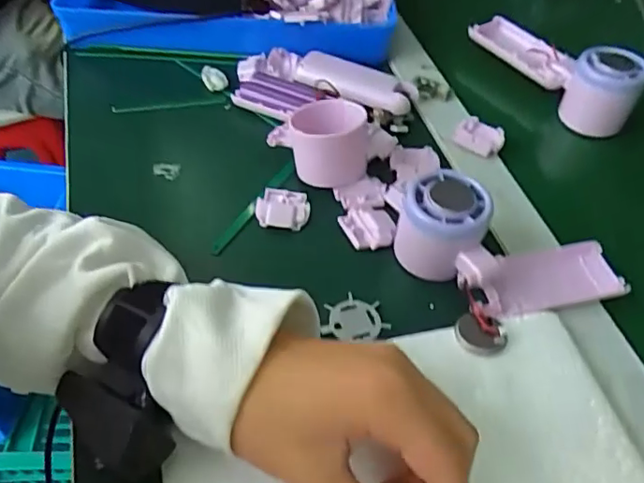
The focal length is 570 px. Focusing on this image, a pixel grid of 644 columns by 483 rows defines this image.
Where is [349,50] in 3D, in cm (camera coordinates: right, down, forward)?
(2.4, -17.2, 52.3)

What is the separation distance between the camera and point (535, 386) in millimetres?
325

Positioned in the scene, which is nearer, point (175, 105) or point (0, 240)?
point (0, 240)

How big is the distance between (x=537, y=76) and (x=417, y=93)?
11.3 cm

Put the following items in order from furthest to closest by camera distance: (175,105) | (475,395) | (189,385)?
(175,105)
(475,395)
(189,385)

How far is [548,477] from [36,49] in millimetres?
804

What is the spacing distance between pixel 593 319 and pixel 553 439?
99mm

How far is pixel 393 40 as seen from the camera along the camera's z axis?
53.9 centimetres

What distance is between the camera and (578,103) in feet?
1.690

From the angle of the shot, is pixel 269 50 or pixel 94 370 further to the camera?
pixel 269 50

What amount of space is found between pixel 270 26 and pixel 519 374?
0.370 meters

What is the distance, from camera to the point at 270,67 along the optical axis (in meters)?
0.507

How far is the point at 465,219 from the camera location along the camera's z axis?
0.353m

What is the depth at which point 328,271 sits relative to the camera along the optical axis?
0.389m

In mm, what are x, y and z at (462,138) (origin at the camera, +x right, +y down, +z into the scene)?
(117, -86, 485)

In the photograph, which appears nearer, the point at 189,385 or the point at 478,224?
the point at 189,385

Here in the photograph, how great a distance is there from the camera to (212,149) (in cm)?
53.2

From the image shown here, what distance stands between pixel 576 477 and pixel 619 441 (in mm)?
36

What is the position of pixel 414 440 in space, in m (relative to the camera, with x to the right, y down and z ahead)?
(0.037, 0.080, 0.224)

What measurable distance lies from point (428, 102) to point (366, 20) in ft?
0.319

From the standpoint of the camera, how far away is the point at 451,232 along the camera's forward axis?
0.352 meters

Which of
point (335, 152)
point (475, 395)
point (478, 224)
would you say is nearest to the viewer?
point (475, 395)

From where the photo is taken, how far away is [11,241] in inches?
12.33
